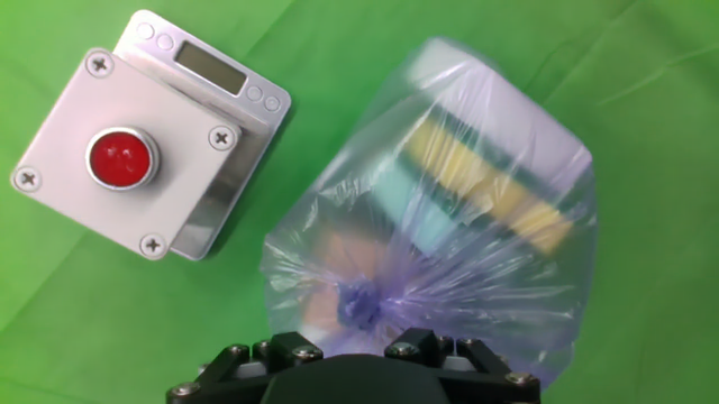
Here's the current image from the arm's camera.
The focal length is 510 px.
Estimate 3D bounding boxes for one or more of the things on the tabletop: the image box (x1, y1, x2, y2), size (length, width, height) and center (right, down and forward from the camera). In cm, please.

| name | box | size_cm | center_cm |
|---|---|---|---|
| silver digital scale | [11, 10, 291, 260] | [12.2, 10.4, 11.3] | [-10.8, -3.2, 27.5] |
| transparent purple plastic bag | [261, 38, 598, 387] | [17.8, 17.6, 11.2] | [3.9, -0.1, 30.9] |

